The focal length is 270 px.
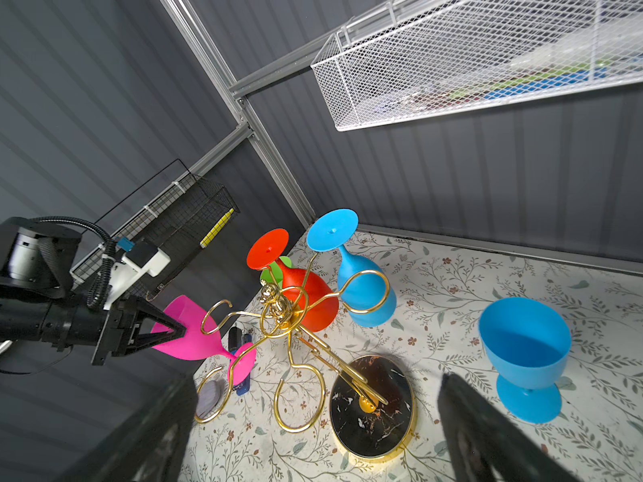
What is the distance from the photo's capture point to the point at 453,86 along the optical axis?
0.34 metres

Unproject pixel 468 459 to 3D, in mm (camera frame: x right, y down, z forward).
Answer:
(45, 63, 85)

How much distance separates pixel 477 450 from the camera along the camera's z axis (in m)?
0.08

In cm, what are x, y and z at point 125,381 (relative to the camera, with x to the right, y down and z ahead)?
(-50.7, 34.0, 69.8)

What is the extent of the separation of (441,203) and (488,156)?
15.6cm

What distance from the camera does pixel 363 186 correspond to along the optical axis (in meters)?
0.75

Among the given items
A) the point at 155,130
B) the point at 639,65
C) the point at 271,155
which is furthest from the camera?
the point at 271,155

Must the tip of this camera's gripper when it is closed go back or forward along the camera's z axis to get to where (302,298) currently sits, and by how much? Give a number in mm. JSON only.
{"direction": "forward", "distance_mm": 256}

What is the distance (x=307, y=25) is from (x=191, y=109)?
1.270 feet

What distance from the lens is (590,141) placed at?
0.38m

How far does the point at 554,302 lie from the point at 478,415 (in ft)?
1.72

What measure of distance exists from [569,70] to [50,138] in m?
0.84

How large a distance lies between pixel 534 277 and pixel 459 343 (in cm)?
18.2

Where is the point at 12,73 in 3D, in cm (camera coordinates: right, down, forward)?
(-58.3, -29.7, 49.2)

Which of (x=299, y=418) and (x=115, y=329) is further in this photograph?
(x=299, y=418)

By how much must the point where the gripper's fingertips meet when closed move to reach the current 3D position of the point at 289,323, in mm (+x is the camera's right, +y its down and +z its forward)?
(-35, 42, 221)

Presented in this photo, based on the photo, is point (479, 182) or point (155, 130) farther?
point (155, 130)

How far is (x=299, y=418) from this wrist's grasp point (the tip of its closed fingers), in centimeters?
52.4

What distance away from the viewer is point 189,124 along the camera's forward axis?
0.71 metres

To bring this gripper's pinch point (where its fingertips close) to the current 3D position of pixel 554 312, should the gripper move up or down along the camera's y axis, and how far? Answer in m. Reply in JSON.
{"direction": "down", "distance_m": 0.026}

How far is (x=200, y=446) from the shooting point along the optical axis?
0.60 metres

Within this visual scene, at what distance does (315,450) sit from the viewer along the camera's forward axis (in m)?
0.49

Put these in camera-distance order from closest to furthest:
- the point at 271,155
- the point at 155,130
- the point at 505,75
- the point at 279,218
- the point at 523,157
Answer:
the point at 505,75, the point at 523,157, the point at 155,130, the point at 271,155, the point at 279,218

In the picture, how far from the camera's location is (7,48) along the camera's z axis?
48.3 centimetres

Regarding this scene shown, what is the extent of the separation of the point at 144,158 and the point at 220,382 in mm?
558

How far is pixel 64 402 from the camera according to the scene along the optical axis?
2.023 ft

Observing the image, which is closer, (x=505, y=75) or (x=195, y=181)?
(x=505, y=75)
